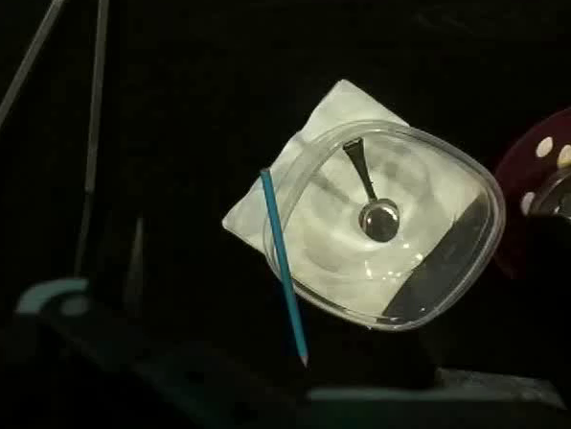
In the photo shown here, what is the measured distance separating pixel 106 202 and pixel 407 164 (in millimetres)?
260

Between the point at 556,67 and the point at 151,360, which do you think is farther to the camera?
the point at 556,67

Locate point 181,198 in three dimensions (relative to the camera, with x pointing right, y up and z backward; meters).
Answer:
(-0.091, 0.014, -0.606)

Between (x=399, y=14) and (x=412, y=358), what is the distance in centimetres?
33.0

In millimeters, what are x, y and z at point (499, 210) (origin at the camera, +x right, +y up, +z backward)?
(157, 4, -548)

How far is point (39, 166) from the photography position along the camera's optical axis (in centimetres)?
57.5

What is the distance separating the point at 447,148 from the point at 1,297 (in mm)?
411

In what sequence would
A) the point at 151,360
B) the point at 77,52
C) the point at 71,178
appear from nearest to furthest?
the point at 151,360 < the point at 77,52 < the point at 71,178

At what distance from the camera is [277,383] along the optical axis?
2.304 ft

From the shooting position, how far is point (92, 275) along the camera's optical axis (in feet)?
2.03

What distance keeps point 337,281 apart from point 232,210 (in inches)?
4.57

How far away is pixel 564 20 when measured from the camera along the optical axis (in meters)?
0.58

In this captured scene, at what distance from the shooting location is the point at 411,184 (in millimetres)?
622

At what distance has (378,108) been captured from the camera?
0.59 m

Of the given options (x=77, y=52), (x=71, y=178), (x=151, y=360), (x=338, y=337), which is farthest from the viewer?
(x=338, y=337)

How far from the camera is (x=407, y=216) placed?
63.4 centimetres

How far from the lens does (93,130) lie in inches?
22.27

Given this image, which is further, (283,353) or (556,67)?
(283,353)

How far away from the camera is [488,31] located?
1.883 feet

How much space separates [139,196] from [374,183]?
0.664 ft

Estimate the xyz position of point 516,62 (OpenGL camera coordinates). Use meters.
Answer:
(0.184, 0.123, -0.588)

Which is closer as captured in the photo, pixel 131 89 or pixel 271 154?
pixel 131 89

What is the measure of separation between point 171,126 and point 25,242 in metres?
0.17
